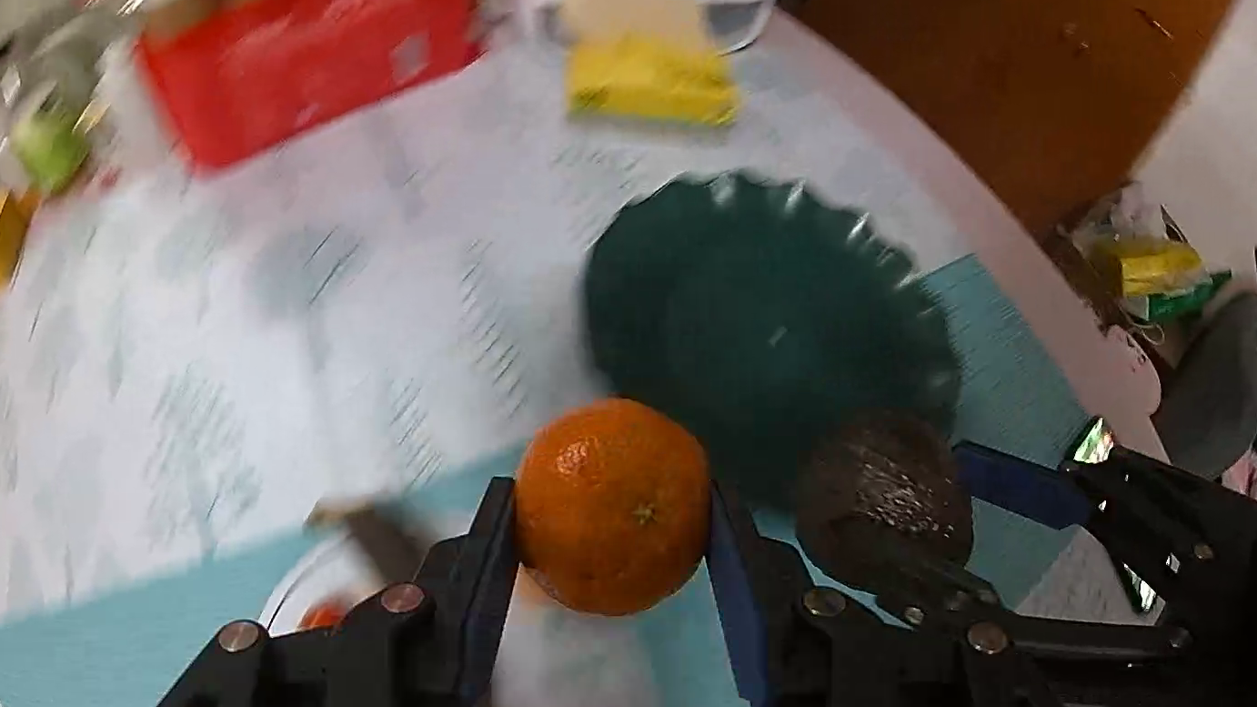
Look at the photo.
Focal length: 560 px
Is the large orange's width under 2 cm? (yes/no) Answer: No.
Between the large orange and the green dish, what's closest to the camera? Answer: The large orange.
